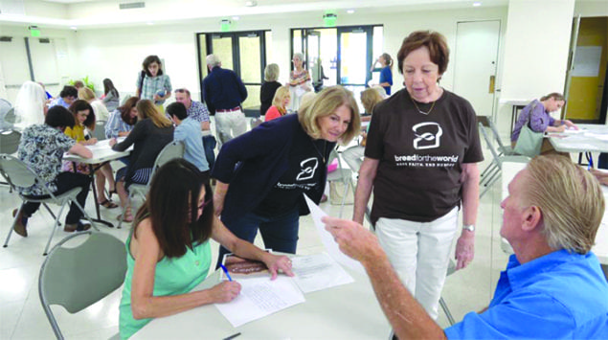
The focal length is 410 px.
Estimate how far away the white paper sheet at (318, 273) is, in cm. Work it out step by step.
Opposite edges: (293, 278), (354, 279)
Real size ≈ 24.4 cm
Size in pixels = √((354 − 293)² + (279 − 278)²) = 61 px
Distance = focal length × real size / size in pixels = 410 × 24.4 / 61 = 164.0 cm
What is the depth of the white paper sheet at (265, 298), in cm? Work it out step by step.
Opposite edges: (218, 311), (295, 282)
Real size ≈ 29.1 cm
Size in pixels = √((295 − 218)² + (311 − 282)²) = 82 px
Distance = focal length × real size / size in pixels = 410 × 29.1 / 82 = 145.5 cm
